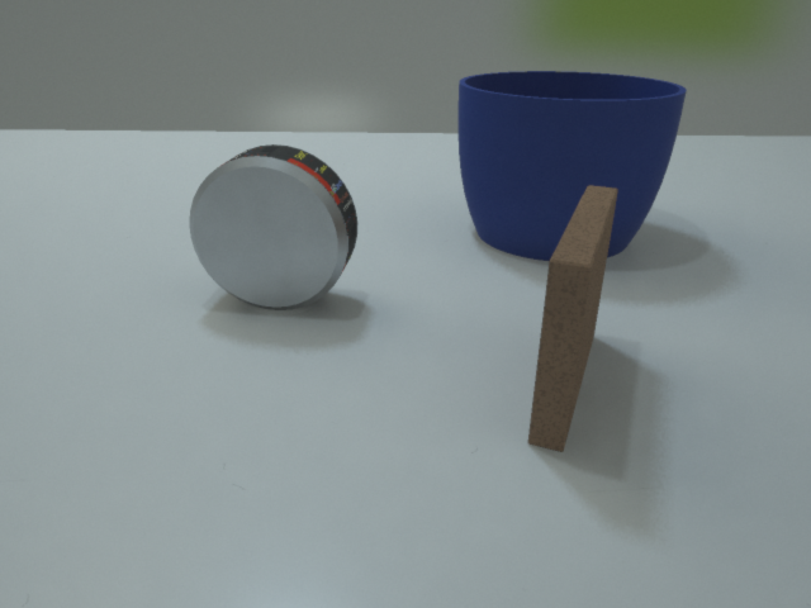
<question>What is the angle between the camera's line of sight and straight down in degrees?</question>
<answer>63</answer>
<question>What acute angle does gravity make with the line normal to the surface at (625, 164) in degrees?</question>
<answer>86</answer>
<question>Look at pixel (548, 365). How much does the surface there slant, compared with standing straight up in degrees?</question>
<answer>0</answer>
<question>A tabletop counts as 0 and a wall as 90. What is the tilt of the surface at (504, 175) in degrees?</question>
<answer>83</answer>
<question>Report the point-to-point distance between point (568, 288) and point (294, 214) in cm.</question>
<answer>16</answer>
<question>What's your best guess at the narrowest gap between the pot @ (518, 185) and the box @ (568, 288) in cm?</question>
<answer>8</answer>
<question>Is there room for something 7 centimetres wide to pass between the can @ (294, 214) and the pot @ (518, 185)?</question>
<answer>yes</answer>
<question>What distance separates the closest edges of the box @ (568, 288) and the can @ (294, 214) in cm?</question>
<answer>11</answer>
